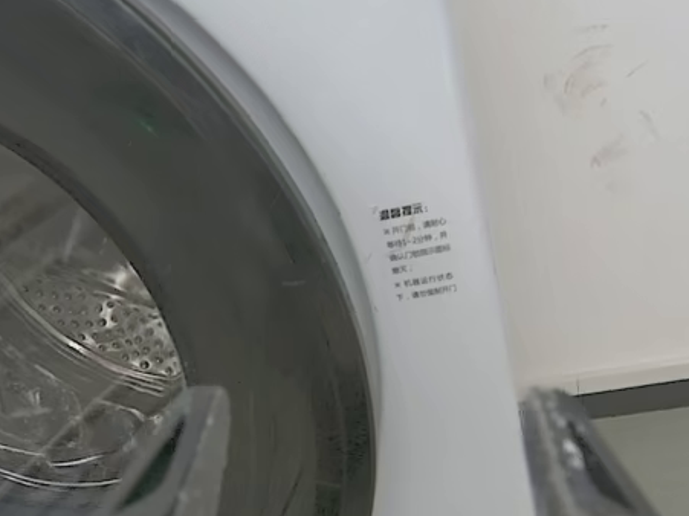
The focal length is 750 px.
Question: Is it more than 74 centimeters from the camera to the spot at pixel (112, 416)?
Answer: no

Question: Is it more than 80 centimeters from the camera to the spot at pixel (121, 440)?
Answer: no

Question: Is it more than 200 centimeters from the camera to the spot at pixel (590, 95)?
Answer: no

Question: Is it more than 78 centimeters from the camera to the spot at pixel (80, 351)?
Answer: no

